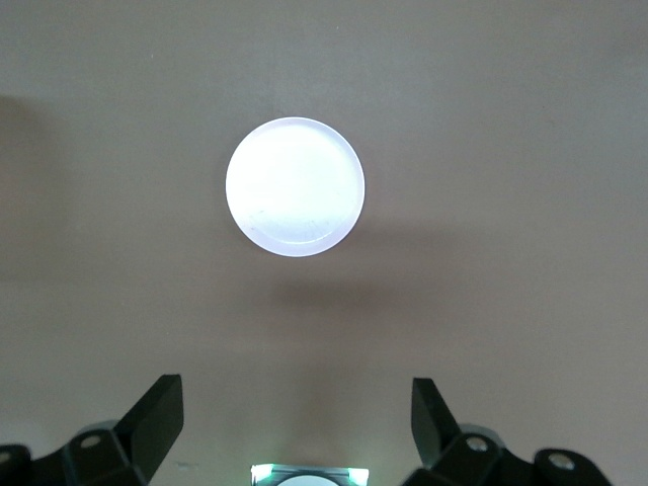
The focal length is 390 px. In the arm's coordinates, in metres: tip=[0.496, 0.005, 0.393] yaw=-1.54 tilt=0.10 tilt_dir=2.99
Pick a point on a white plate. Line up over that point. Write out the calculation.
White plate: pixel (295, 187)
Going straight down, the gripper lands at: (320, 228)
Gap right in the image ~ -0.034 m
Gap up in the image ~ 0.057 m
Image right, in the arm's axes = (cos(yaw), sin(yaw)) = (cos(-1.54), sin(-1.54)) = (0.031, -1.000)
Image up, in the arm's axes = (-sin(yaw), cos(yaw)) = (1.000, 0.031)
Move = gap right * image right + gap up * image up = -0.034 * (0.031, -1.000) + 0.057 * (1.000, 0.031) = (0.056, 0.036) m
Goal = tip + move = (0.496, 0.005) + (0.056, 0.036) = (0.552, 0.041) m
Length of the move = sqrt(0.056**2 + 0.036**2) = 0.067 m
Lined up before the move (within 0.02 m)? 0.067 >= 0.02, so no
